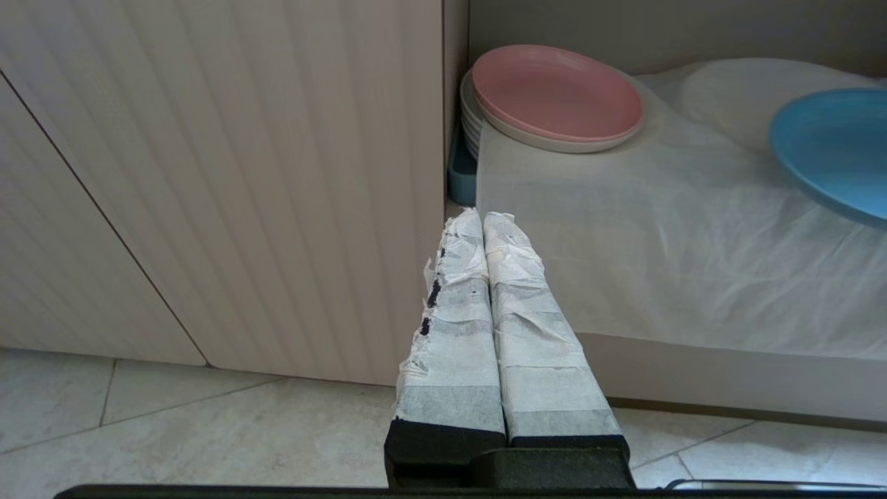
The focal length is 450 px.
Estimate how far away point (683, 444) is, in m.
0.730
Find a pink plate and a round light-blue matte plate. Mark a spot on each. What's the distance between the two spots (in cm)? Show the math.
Pink plate: pixel (549, 91), depth ≈ 55.0 cm
Round light-blue matte plate: pixel (829, 125), depth ≈ 47.4 cm
Offset in the image plane ≈ 28.5 cm
Depth offset = 55.0 - 47.4 = 7.6 cm
Straight-line distance = sqrt(offset in the image plane^2 + depth offset^2) = sqrt(28.5^2 + 7.6^2) = 29.5 cm
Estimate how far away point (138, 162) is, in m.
0.461
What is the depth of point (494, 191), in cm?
47.9
